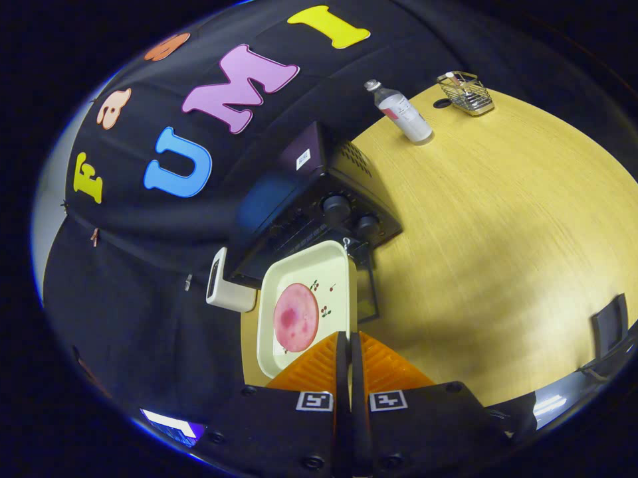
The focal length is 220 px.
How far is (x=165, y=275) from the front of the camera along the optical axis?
2.724 ft

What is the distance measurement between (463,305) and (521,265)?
0.324 feet

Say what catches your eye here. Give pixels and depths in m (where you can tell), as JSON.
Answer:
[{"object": "wire basket", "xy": [466, 93]}, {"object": "black toaster oven", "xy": [315, 198], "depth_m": 0.267}, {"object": "cream tray", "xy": [287, 273]}, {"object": "wooden table", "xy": [500, 219], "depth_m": 0.219}, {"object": "white bottle", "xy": [404, 113], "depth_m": 0.323}]

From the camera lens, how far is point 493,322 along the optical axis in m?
0.18

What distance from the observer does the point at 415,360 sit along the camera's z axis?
24.1 cm

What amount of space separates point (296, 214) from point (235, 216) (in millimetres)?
302

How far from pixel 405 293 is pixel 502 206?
0.21m

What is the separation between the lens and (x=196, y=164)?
0.73 metres

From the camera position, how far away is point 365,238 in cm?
33.1

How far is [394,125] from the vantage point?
50.3 cm

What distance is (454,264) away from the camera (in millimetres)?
256

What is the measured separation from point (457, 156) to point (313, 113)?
539mm

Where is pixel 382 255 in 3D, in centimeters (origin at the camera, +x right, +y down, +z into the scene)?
(11.0, 3.4, 36.8)

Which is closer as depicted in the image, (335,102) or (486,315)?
(486,315)

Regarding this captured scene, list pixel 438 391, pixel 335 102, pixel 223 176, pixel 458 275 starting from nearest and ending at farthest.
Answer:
pixel 438 391
pixel 458 275
pixel 335 102
pixel 223 176

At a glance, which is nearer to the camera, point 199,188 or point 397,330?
point 397,330

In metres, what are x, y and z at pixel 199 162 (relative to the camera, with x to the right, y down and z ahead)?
(-0.488, -0.350, 0.724)

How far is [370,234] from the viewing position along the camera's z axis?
1.022 ft
